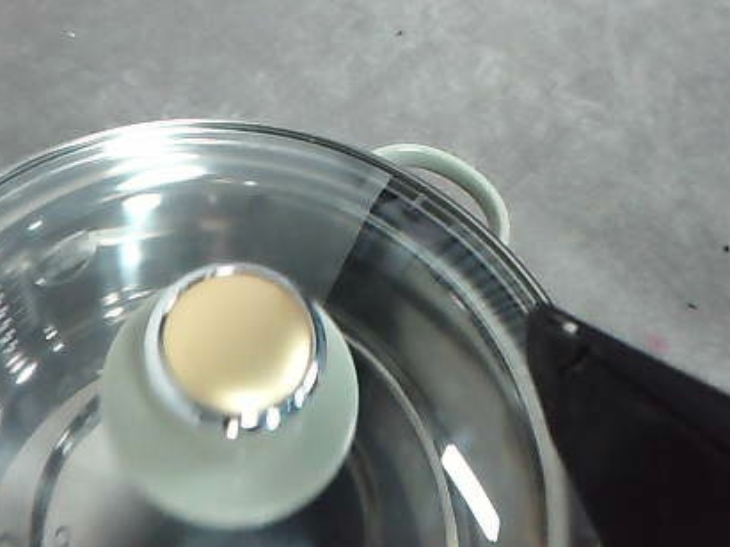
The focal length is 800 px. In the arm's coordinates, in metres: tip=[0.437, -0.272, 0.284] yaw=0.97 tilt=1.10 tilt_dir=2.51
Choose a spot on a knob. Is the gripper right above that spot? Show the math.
Knob: at (233, 388)
Spot straight below the gripper: (239, 529)
Gap right in the image ≈ -0.002 m
Gap up in the image ≈ 0.024 m
Image right, in the arm's axes = (cos(yaw), sin(yaw)) = (cos(0.97), sin(0.97)) = (0.565, 0.825)
Image up, in the arm's axes = (-sin(yaw), cos(yaw)) = (-0.825, 0.565)
Move = gap right · image right + gap up · image up = -0.002 · (0.565, 0.825) + 0.024 · (-0.825, 0.565) = (-0.021, 0.012) m
New position = tip + move = (0.437, -0.272) + (-0.021, 0.012) = (0.416, -0.260) m
Length of the move = √((-0.021)² + 0.012²) = 0.024 m
Lined up (within 0.02 m)? 0.024 ≥ 0.02, so no
